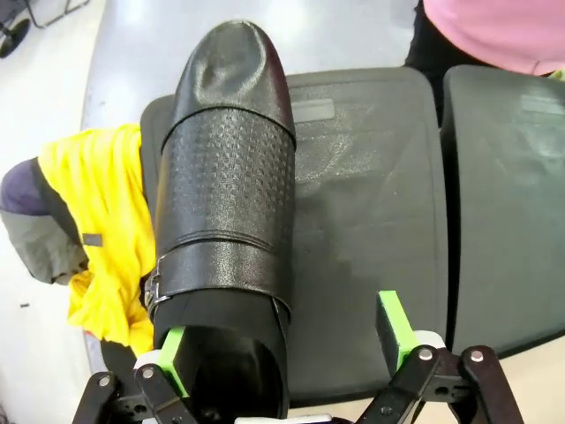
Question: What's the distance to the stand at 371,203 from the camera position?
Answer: about 21.1 centimeters

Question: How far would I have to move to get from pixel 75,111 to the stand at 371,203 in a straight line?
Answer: about 172.2 centimeters

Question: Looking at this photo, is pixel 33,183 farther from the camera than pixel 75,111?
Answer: no

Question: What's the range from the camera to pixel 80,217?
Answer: about 53.0 centimeters

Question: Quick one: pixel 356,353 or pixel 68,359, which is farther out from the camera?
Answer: pixel 68,359

